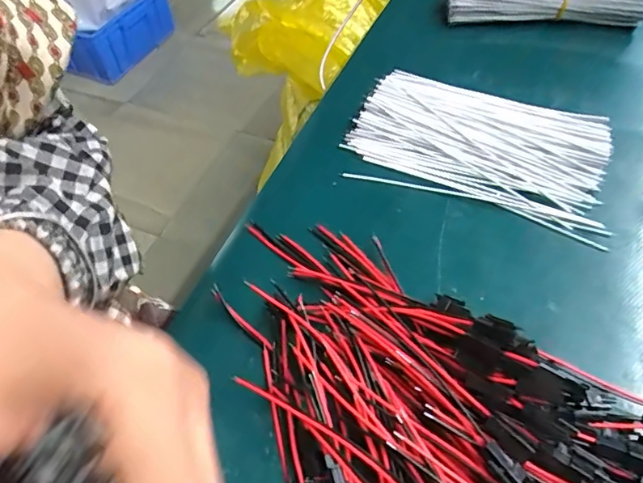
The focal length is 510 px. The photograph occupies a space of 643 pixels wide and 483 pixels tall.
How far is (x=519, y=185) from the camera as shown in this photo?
0.958 ft

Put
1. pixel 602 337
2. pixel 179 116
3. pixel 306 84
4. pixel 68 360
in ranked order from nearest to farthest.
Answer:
pixel 68 360 < pixel 602 337 < pixel 306 84 < pixel 179 116

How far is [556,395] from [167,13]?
173.0cm

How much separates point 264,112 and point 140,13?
587 millimetres

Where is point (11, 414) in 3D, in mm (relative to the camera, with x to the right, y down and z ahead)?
(-70, 39, 116)

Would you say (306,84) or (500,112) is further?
(306,84)

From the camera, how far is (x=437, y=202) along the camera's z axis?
0.290m

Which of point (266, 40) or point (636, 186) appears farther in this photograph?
point (266, 40)

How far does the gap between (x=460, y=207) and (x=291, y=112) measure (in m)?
0.611

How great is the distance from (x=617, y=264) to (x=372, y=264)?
12.5 cm

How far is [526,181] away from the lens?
29.2 centimetres

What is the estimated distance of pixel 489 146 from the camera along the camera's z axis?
30.3 centimetres

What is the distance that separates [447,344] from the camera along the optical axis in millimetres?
217

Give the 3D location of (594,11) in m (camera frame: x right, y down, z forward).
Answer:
(0.199, -0.167, 0.370)

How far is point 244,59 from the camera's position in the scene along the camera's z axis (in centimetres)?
80.7

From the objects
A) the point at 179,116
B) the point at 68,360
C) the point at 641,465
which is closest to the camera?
the point at 68,360

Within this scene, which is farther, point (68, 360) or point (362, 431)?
point (362, 431)

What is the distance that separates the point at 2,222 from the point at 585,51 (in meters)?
0.409

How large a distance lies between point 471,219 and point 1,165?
23.5cm

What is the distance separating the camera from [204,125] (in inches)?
62.01

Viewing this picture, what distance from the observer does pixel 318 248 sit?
0.900 ft

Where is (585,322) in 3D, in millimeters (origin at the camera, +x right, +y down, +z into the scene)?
(127, 39, 246)

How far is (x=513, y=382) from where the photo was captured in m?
0.197
